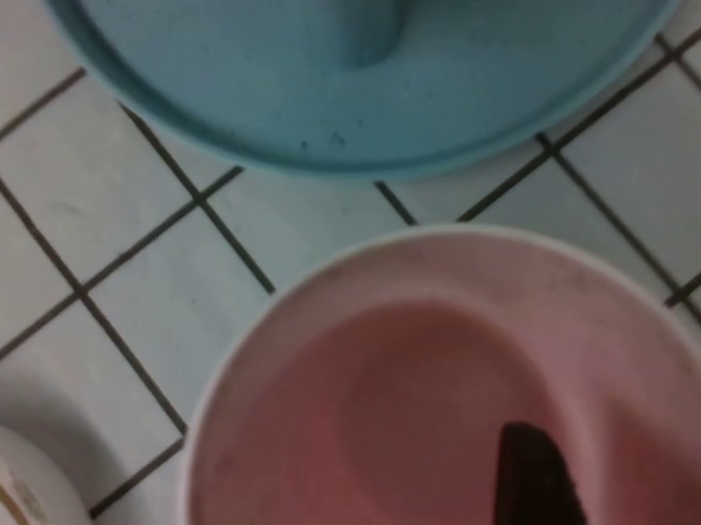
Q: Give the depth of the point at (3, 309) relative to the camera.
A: 22.6 centimetres.
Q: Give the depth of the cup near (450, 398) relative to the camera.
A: 20.3 centimetres.
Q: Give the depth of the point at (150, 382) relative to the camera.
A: 22.1 centimetres.
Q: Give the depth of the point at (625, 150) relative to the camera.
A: 21.3 centimetres.
